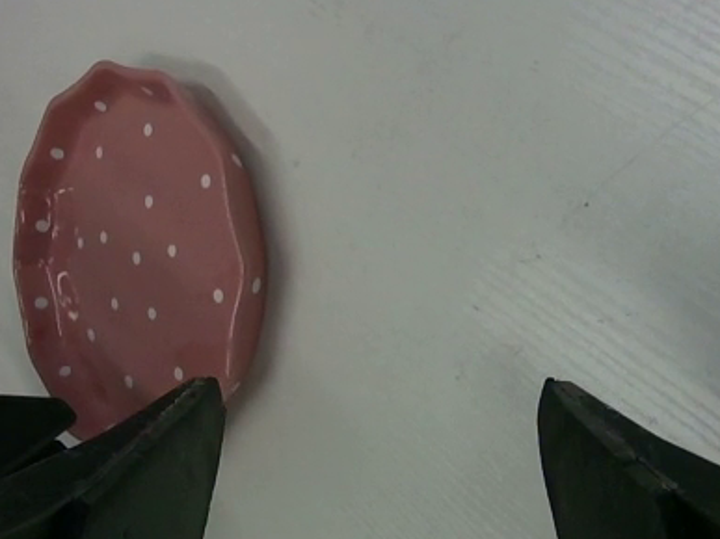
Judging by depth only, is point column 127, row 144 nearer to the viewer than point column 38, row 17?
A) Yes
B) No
A)

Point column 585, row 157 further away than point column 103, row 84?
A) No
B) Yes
A)

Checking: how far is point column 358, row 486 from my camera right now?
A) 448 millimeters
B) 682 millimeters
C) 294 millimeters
C)

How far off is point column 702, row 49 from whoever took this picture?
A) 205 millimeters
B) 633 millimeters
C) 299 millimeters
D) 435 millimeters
A)

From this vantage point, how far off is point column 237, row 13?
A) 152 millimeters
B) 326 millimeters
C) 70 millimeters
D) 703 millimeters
B)

